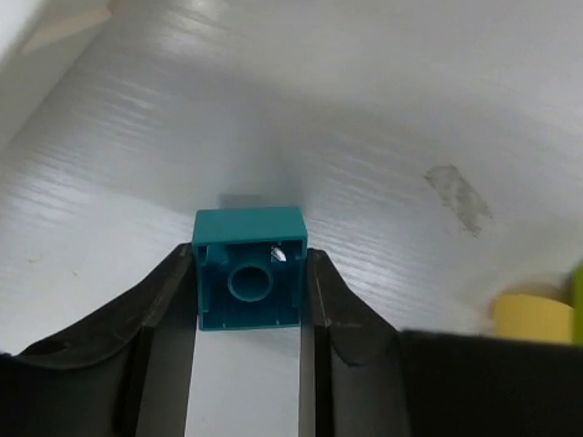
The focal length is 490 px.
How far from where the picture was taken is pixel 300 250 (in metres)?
0.142

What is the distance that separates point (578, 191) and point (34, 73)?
0.176 metres

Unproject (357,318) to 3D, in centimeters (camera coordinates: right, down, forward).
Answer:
(1.2, 1.9, 9.3)

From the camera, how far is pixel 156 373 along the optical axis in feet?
0.305

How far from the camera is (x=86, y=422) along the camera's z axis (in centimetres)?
5.9

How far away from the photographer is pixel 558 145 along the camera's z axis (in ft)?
0.529

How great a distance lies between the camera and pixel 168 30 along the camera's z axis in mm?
136

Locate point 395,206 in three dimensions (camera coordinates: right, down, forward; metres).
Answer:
(0.035, -0.004, 0.167)

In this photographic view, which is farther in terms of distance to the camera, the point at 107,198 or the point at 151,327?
the point at 107,198

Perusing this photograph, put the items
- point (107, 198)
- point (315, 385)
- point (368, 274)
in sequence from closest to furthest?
point (315, 385) < point (107, 198) < point (368, 274)

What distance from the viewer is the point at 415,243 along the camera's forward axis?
0.570 feet

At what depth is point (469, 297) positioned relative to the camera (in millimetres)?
186

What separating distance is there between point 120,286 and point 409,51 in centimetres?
12.5

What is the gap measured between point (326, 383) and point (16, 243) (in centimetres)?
13.7

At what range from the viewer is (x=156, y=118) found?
0.147 m

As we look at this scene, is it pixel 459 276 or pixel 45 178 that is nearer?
pixel 45 178

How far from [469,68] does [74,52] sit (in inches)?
4.58

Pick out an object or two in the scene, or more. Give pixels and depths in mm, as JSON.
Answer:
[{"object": "cyan brick", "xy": [250, 282], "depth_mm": 145}]
